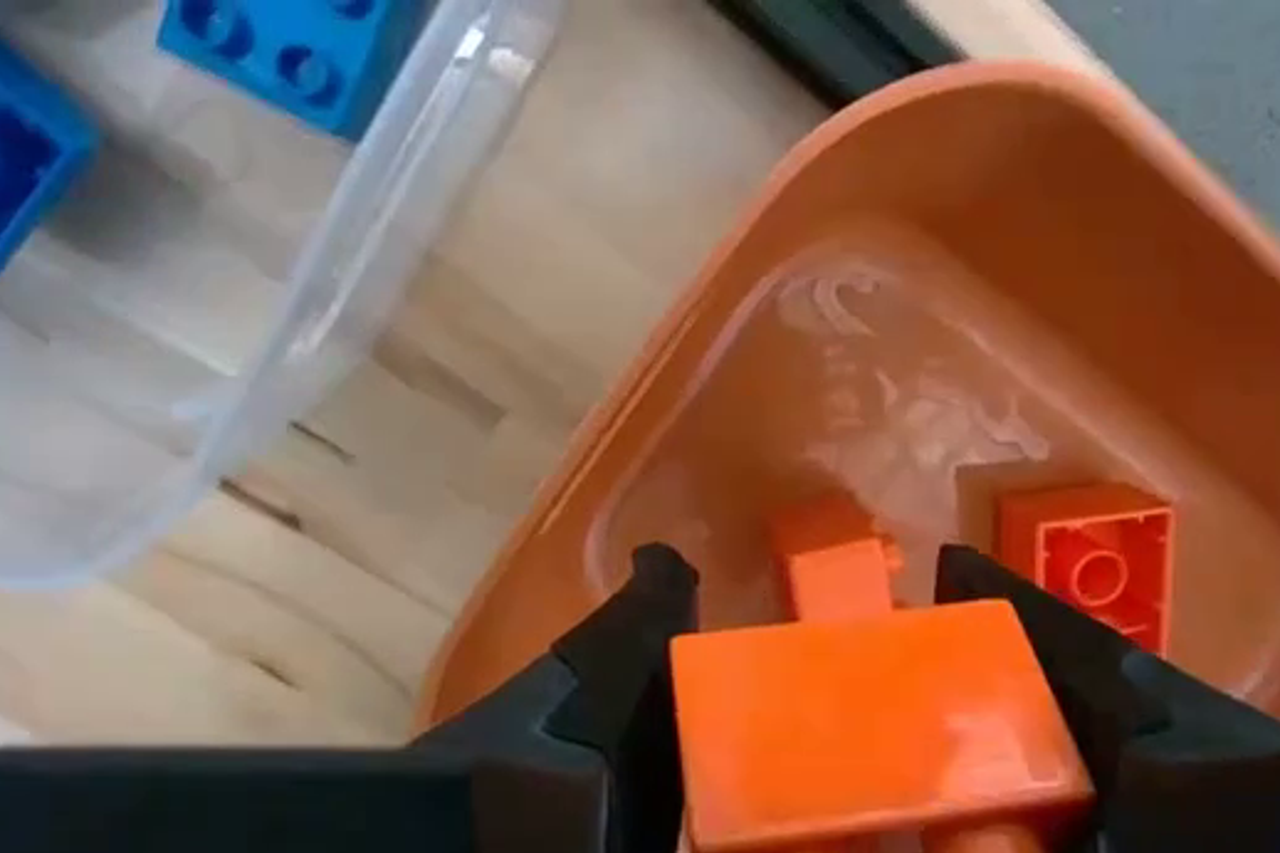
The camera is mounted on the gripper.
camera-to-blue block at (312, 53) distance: 14.4 cm
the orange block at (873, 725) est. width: 1.8 cm
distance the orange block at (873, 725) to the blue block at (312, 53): 15.0 cm
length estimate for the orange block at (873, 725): 3.2 cm
